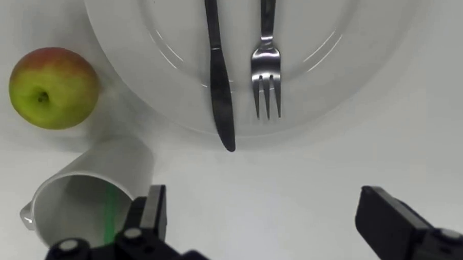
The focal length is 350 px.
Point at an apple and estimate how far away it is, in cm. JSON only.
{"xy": [53, 79], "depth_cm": 26.1}
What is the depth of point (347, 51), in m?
0.29
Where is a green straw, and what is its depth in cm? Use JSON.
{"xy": [112, 209], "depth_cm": 31.7}
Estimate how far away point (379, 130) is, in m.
0.33
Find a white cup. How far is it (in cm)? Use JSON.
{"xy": [62, 213], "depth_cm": 29.9}
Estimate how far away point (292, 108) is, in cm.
31.0
